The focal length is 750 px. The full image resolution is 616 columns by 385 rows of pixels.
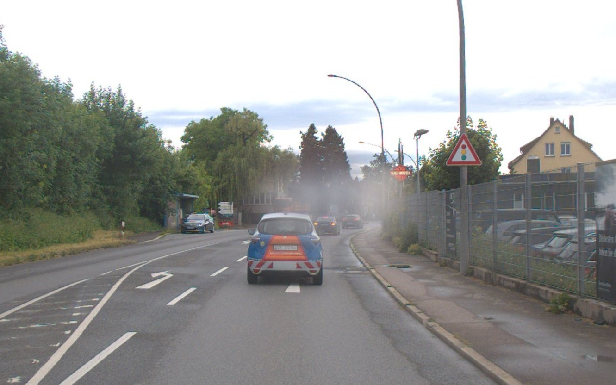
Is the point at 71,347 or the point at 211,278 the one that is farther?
the point at 211,278

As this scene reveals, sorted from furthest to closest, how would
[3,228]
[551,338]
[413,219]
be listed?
1. [413,219]
2. [3,228]
3. [551,338]

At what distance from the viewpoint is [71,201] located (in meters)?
38.5

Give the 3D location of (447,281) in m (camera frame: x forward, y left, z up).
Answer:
(16.50, -3.04, -1.86)

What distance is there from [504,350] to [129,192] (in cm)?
4045

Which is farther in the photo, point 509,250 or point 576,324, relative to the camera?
point 509,250

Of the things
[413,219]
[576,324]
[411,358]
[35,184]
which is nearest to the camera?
[411,358]

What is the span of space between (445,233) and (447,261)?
1242mm

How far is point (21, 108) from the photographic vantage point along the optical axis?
28381mm

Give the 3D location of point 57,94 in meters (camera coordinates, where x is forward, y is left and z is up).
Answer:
(34.62, 11.77, 4.41)

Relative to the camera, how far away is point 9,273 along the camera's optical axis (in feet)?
61.1

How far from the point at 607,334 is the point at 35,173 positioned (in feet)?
79.7

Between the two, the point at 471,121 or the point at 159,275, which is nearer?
the point at 159,275

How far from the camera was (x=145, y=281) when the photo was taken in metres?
16.4

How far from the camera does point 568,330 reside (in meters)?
9.59

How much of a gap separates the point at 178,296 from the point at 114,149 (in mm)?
34479

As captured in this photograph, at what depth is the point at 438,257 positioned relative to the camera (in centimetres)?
2380

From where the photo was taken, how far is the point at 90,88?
48.8 m

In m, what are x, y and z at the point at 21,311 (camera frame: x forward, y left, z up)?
(11.24, 4.41, -1.73)

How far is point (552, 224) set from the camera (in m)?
12.5

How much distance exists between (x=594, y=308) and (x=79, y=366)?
23.2ft

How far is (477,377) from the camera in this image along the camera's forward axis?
287 inches

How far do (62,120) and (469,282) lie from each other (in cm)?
2354
